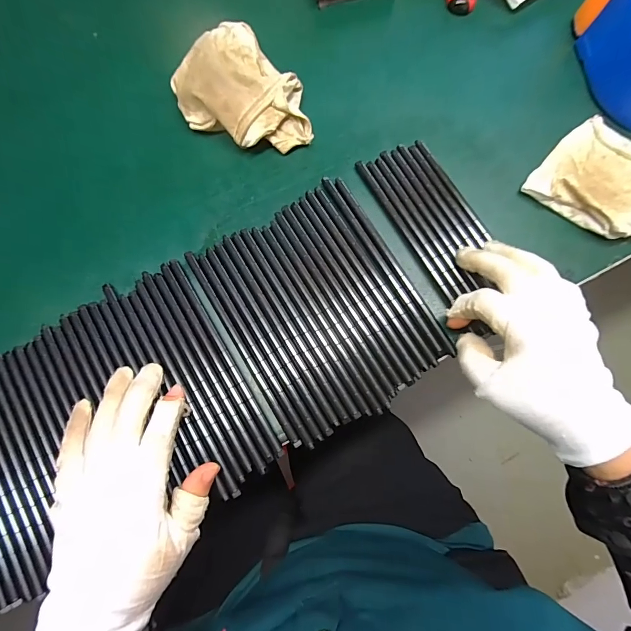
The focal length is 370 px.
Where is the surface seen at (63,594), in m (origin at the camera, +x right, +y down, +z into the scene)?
(-0.150, 0.167, 0.223)

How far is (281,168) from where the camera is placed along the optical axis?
12.96 inches

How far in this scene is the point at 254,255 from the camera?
0.30 m

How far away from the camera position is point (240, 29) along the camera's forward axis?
0.34 m

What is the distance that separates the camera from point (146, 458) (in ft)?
0.79

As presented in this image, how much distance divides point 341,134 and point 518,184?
0.520 feet

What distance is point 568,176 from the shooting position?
11.66 inches

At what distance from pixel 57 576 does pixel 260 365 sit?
178mm

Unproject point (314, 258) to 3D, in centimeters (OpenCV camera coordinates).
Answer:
(-0.1, -4.6, 30.3)

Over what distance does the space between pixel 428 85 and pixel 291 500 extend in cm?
47.4

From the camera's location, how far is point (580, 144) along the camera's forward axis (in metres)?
0.32

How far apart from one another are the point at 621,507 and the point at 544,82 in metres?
0.36

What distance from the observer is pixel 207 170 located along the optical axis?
32.8 cm

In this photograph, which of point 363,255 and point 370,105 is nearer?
point 363,255

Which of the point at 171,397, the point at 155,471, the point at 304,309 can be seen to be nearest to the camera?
the point at 155,471

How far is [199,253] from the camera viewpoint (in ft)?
1.01

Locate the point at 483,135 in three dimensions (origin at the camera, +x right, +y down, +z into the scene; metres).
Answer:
(0.152, -0.162, 0.337)

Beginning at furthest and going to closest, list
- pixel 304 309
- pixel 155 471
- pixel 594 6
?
1. pixel 594 6
2. pixel 304 309
3. pixel 155 471

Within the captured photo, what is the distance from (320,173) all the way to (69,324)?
0.24 m

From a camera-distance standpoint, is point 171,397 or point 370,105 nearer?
point 171,397

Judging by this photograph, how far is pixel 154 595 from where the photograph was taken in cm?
23.0

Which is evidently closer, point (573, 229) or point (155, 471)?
point (155, 471)

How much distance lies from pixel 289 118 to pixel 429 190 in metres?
0.14
